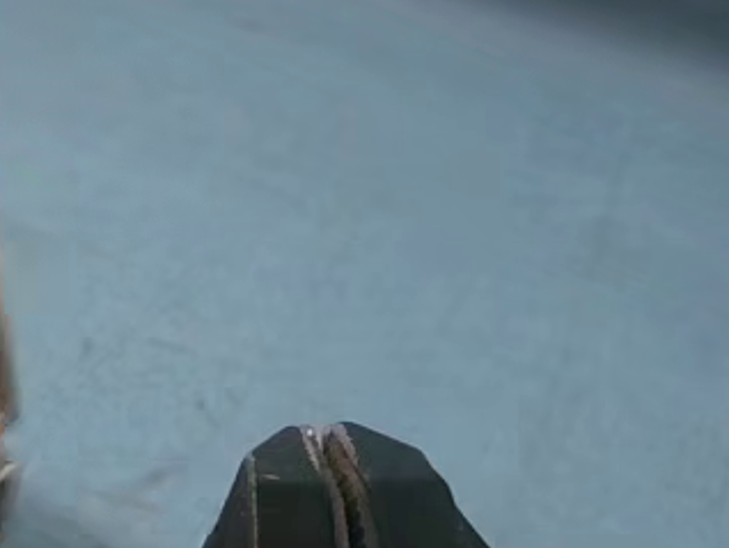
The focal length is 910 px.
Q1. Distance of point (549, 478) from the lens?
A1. Depth: 9.1 inches.

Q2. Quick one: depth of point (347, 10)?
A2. 15.7 inches, roughly.

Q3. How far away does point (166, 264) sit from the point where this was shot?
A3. 10.2 inches, roughly.

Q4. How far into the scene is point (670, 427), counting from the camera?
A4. Maybe 9.9 inches.

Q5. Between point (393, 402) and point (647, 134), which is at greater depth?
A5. I'd go with point (647, 134).

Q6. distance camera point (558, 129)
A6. Roughly 14.0 inches.

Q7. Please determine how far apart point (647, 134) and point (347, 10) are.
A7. Straight line: 5.2 inches.

